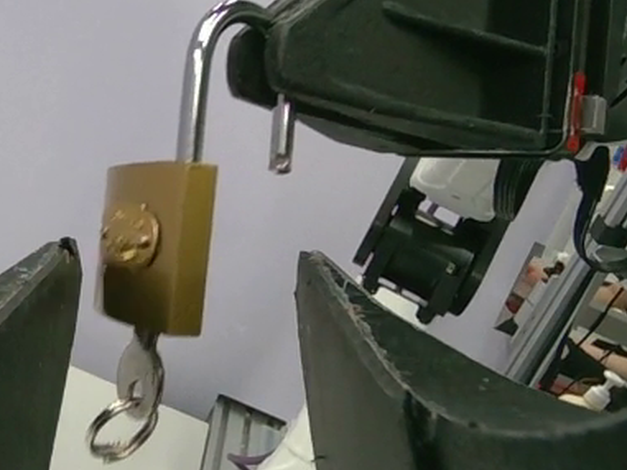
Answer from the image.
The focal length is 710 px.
**the camera and the spot at pixel x=418, y=27 more than 0.34 metres apart? Answer yes or no.**
No.

**the camera and the spot at pixel x=102, y=158 more than 0.4 metres apart? Answer yes or no.**
Yes.

**the camera and the spot at pixel x=473, y=175 more than 0.3 metres apart? Answer yes or no.**
Yes.

**the camera and the spot at pixel x=399, y=431 more than 0.1 metres apart? Answer yes or no.**
No.

